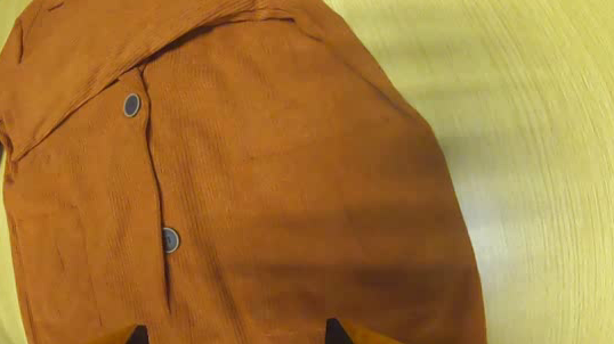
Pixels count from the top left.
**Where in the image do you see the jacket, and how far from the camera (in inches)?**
(235, 177), 10 in

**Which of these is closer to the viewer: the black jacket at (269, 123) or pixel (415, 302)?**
Can't see any black jacket

